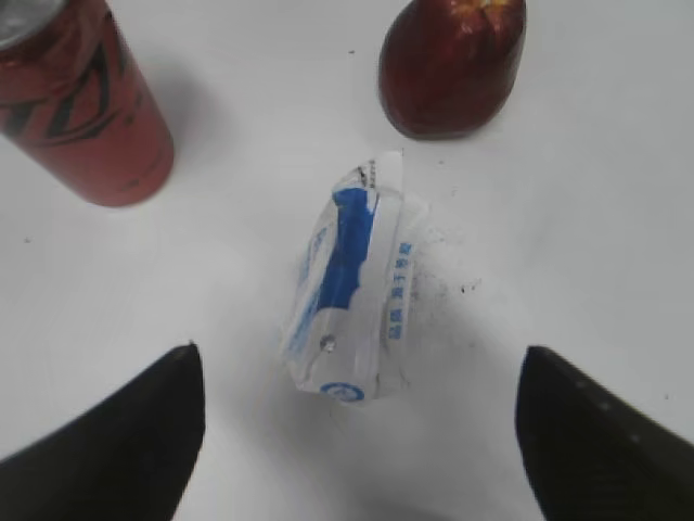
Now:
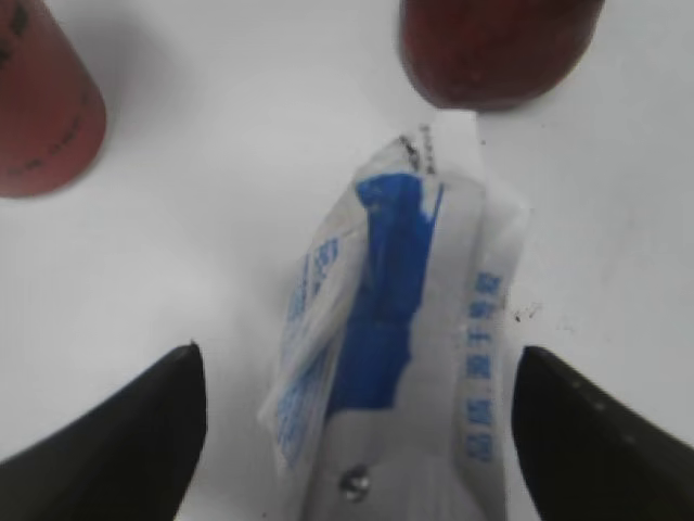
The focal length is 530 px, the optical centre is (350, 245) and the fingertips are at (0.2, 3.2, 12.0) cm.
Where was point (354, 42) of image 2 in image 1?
[347, 92]
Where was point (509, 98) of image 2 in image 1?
[456, 130]
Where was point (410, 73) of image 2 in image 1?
[387, 114]
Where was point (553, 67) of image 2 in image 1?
[484, 109]
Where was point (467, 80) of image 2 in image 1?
[423, 120]
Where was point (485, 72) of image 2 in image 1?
[435, 114]
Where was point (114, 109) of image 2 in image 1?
[179, 142]
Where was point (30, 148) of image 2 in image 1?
[130, 174]
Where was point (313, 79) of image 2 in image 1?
[317, 120]
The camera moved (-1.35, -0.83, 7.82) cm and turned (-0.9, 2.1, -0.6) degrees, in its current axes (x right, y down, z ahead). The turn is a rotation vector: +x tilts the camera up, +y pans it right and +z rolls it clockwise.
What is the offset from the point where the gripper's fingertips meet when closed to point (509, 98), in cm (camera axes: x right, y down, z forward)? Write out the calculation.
In image 1: (456, 130)
Lens distortion: small
Without the rotation = (456, 130) rotated by (0.9, -2.1, 0.6) degrees = (438, 123)
Shift in x = 438 − 509 = -71 px
Pixels from centre = 438 − 350 = 88 px
Depth = (focal length × move right − pixels from centre × move ahead) ÷ shift = (530 × (-1.35) − 88 × 7.82) ÷ (-71) = (-715.5 − 688.16) ÷ (-71) = -1403.66 ÷ (-71) = 19.8 cm
Right of the camera = (x − centre x) × depth ÷ focal length = (509 − 350) × 19.8 ÷ 530 = 5.9 cm
Down from the camera = (y − centre y) × depth ÷ focal length = (98 − 245) × 19.8 ÷ 530 = -5.5 cm
Offset = (right, down, depth) − fingertips = (5.9, -5.5, 19.8) − (0.2, 3.2, 12.0) = (5.7, -8.7, 7.8) cm
Between the fingers? no
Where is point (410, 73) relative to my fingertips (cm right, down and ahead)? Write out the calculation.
In image 1: (387, 114)
Lens distortion: small
Without the rotation = (387, 114) rotated by (0.9, -2.1, 0.6) degrees = (369, 106)
Shift in x = 369 − 410 = -41 px
Pixels from centre = 369 − 350 = 19 px
Depth = (focal length × move right − pixels from centre × move ahead) ÷ shift = (530 × (-1.35) − 19 × 7.82) ÷ (-41) = (-715.5 − 148.58) ÷ (-41) = -864.08 ÷ (-41) = 21.1 cm
Right of the camera = (x − centre x) × depth ÷ focal length = (410 − 350) × 21.1 ÷ 530 = 2.4 cm
Down from the camera = (y − centre y) × depth ÷ focal length = (73 − 245) × 21.1 ÷ 530 = -6.8 cm
Offset = (right, down, depth) − fingertips = (2.4, -6.8, 21.1) − (0.2, 3.2, 12.0) = (2.2, -10.0, 9.1) cm
Between the fingers? no
